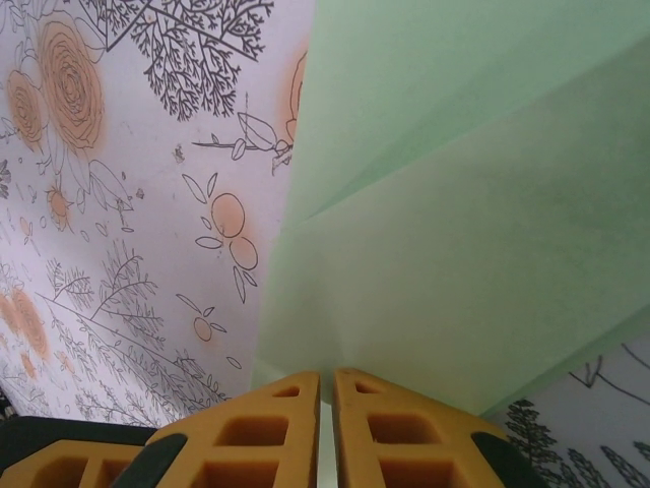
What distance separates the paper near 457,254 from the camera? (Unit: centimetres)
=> Maybe 6.8 cm.
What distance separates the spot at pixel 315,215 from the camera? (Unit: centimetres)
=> Maybe 8.3 cm.
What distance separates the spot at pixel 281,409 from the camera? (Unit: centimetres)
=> Maybe 7.2 cm.
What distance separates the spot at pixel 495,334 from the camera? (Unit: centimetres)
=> Maybe 6.9 cm.
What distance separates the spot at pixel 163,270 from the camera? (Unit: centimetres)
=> Maybe 12.7 cm.
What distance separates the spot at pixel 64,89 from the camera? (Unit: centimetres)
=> Maybe 13.0 cm.
